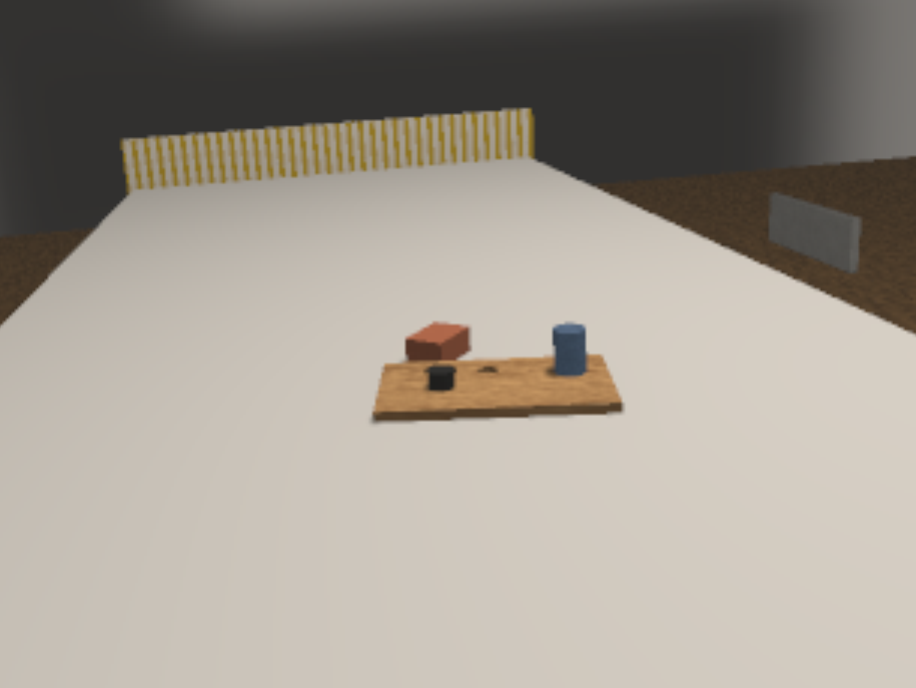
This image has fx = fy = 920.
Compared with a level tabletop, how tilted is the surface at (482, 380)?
1°

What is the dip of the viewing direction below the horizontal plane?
19°

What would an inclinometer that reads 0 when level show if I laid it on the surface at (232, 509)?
0°

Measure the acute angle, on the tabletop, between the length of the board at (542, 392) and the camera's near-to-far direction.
89°

